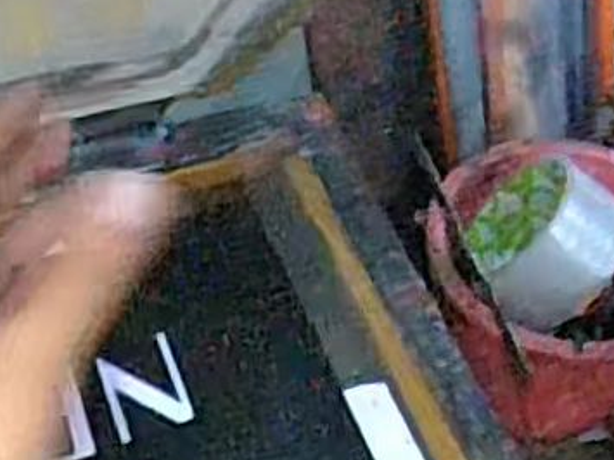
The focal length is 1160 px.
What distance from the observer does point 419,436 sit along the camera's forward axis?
0.518m

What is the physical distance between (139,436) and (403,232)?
186 millimetres

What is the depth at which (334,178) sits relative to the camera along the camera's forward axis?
24.30 inches

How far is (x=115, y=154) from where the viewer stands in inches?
24.07

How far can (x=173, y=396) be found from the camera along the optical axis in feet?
1.697

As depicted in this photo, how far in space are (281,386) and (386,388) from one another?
48 mm

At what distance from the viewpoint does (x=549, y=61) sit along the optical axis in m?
0.736

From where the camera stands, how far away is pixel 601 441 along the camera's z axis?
680 millimetres

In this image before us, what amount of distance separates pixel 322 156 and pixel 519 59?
0.630ft

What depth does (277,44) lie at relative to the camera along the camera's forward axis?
0.687m

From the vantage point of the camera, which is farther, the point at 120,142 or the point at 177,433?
the point at 120,142

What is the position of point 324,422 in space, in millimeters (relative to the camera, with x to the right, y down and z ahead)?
(8, 86, 519)

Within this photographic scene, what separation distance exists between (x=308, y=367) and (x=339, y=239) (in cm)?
8.5

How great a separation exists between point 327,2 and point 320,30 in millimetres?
16

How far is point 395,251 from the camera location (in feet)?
1.912

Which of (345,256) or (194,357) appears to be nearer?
(194,357)

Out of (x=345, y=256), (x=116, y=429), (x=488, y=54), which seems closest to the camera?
(x=116, y=429)

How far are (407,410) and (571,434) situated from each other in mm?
193

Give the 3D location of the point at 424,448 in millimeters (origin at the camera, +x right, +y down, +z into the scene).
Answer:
(52, 97, 513)

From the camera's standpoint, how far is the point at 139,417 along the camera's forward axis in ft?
1.669

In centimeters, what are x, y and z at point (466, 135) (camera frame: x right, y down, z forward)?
(10.5, -6.2, 77.1)

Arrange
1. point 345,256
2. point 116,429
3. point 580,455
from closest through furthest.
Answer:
point 116,429
point 345,256
point 580,455
